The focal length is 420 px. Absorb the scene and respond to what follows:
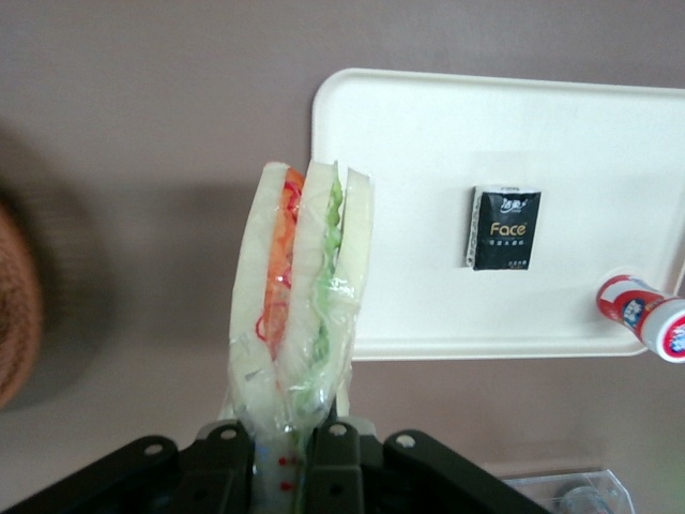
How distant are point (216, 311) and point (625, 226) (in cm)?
40.6

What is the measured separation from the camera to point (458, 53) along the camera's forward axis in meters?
0.34

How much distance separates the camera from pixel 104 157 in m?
0.34

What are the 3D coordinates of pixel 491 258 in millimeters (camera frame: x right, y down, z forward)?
(129, -3, 365)

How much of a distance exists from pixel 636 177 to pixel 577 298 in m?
0.13

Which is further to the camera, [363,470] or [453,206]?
[453,206]

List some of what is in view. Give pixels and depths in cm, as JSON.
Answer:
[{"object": "sandwich", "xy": [300, 321], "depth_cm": 12.9}, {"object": "tray", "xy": [429, 150], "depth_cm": 36.1}]

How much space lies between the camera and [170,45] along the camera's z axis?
32.1 cm

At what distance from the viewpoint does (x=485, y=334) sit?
1.419 ft

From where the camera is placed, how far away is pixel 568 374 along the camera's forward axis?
463 mm

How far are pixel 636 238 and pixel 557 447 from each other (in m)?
0.27

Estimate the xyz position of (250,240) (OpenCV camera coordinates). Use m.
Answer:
(-0.034, -0.008, 0.149)

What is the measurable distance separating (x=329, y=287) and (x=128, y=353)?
1.142 feet

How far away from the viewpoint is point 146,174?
0.35 meters

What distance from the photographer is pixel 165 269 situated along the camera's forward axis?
1.247 ft

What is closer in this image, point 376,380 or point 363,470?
point 363,470

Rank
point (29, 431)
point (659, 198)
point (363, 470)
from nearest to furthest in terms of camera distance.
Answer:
point (363, 470), point (659, 198), point (29, 431)

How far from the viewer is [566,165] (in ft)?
1.24
